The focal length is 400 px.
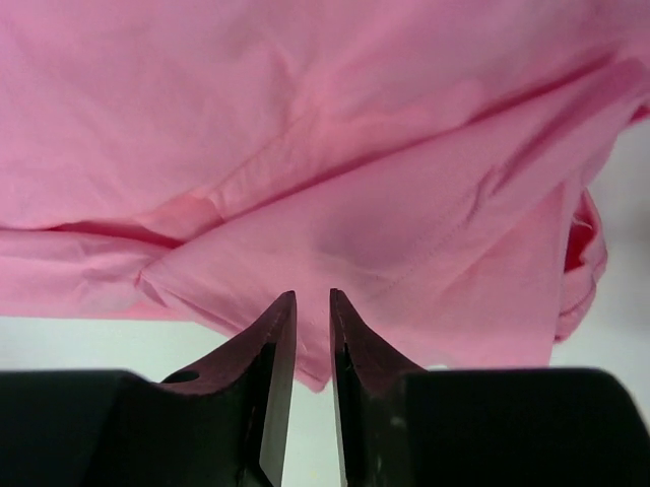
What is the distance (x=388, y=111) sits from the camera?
0.493ft

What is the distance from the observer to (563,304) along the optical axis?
6.82 inches

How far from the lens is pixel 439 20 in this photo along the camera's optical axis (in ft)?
0.417

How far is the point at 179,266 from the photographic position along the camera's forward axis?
185 mm

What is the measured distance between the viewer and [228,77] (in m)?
0.152

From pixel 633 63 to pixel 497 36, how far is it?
4.5 centimetres

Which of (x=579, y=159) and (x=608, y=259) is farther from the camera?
(x=608, y=259)

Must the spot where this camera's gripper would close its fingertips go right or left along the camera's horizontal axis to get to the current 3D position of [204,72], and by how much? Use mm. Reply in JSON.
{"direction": "left", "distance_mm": 41}

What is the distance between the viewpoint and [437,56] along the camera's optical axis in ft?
0.435

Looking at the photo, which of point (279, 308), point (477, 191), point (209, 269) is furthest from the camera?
point (209, 269)

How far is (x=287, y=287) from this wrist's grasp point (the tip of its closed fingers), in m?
0.038

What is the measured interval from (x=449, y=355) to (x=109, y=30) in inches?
7.48

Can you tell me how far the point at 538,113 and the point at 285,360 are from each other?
11.6 centimetres

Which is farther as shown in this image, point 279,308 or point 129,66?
point 129,66

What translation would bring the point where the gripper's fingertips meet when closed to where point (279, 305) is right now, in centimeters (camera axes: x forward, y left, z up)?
(-2.5, 0.9, 0.1)

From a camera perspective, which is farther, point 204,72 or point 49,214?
point 49,214

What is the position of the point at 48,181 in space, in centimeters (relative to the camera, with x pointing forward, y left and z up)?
(19.1, 13.4, 3.1)

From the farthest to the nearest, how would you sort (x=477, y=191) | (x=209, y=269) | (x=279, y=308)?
(x=209, y=269) > (x=477, y=191) > (x=279, y=308)

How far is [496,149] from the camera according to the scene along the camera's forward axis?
14.1 centimetres

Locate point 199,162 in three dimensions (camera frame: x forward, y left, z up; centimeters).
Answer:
(17.5, 5.6, 3.7)

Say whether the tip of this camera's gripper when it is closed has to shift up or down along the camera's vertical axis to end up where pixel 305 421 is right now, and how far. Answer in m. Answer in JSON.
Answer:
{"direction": "down", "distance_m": 0.120}

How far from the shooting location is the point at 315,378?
0.675 ft

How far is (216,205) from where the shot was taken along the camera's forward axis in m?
0.186

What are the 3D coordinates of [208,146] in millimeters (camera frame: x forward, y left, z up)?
(171, 50, 43)

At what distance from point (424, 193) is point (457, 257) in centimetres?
2.9

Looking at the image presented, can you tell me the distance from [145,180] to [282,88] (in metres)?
0.079

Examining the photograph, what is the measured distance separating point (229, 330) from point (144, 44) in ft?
0.414
